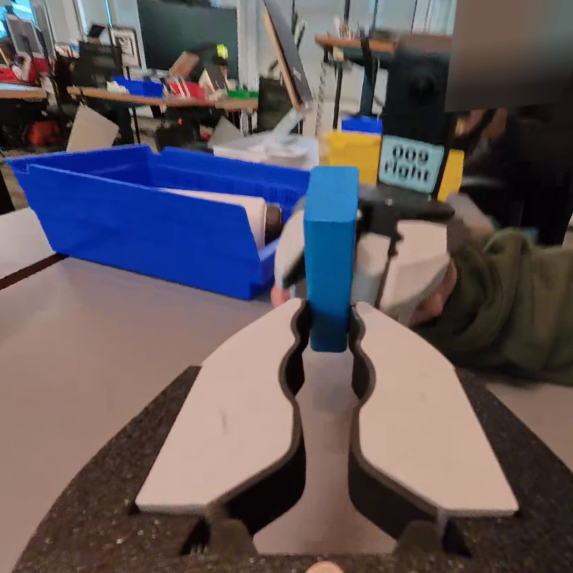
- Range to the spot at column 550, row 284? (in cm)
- 28.6 centimeters
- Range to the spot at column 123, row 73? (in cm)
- 400.9 centimeters
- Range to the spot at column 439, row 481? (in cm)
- 5.9 centimeters
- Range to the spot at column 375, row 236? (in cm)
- 22.6 centimeters
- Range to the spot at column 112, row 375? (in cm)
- 28.7 centimeters
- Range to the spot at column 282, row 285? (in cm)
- 15.2 centimeters
